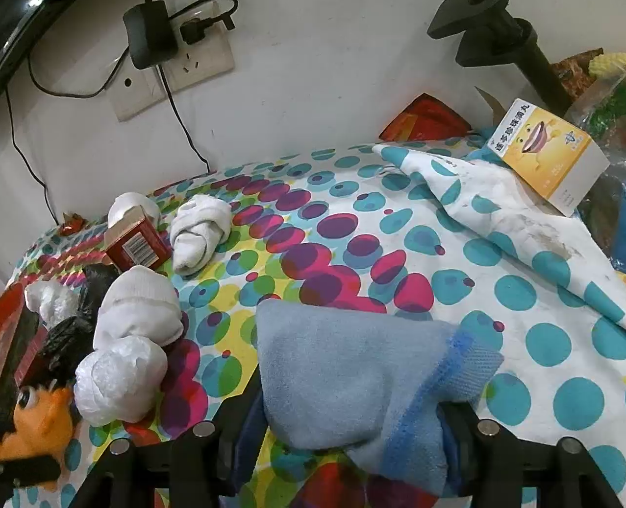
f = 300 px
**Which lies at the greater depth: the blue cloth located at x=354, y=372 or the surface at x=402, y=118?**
The more distant is the surface at x=402, y=118.

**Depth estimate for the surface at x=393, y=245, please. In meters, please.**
0.175 metres.

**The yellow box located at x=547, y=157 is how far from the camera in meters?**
About 0.132 metres.

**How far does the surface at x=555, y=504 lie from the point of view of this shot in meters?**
Estimated at 0.034 metres.

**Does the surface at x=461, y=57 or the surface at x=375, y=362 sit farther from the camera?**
That would be the surface at x=461, y=57.

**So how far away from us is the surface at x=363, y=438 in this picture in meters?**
The camera is 0.081 metres from the surface at x=363, y=438.

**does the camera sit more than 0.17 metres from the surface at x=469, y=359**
no

